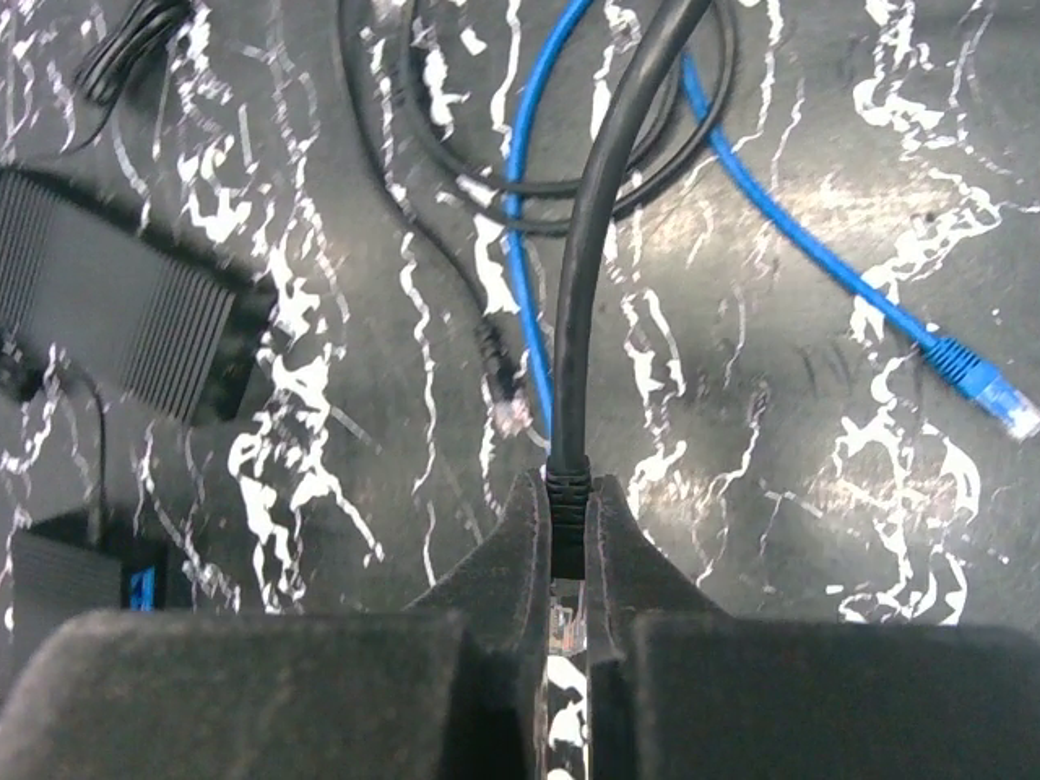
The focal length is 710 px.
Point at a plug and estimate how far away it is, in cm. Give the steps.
Pixel: (974, 377)
Endpoints: (935, 343), (1038, 430)
Size in the image = sqrt((1038 - 935)**2 + (430 - 343)**2) = 135 px
True size ~ 4.4 cm
Distance from the camera = focal length * true size / size in the image = 710 * 4.4 / 135 = 23.1 cm
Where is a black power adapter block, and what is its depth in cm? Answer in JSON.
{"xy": [95, 288], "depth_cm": 31.2}
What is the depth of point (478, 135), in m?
0.290
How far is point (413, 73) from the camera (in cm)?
29.1
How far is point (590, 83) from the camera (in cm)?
27.7
